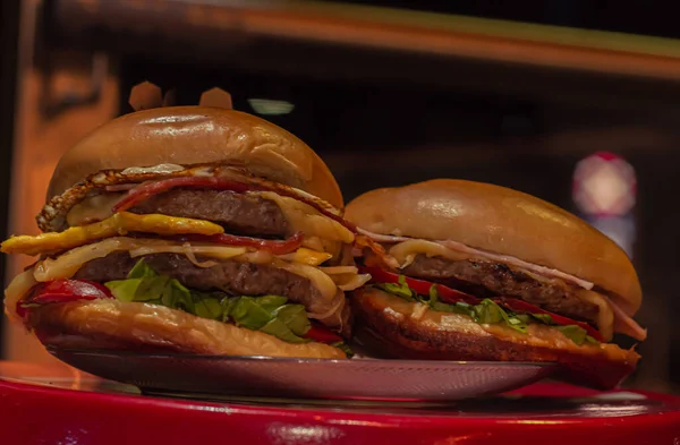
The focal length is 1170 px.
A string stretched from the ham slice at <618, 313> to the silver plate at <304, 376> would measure 18.3 cm.
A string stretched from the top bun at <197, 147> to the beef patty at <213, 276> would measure 4.6 cm.
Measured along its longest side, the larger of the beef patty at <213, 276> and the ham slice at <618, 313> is the ham slice.
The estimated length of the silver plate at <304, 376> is 16.2 cm.
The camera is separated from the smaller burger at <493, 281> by 47.0 cm.
